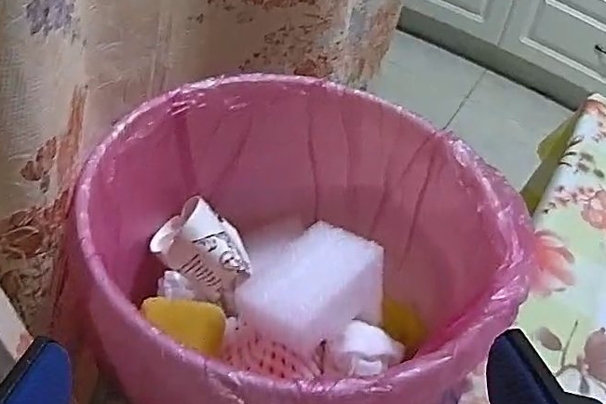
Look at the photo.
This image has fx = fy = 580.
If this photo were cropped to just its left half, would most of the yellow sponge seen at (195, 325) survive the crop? yes
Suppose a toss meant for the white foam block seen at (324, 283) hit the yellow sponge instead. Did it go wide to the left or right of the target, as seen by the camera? left
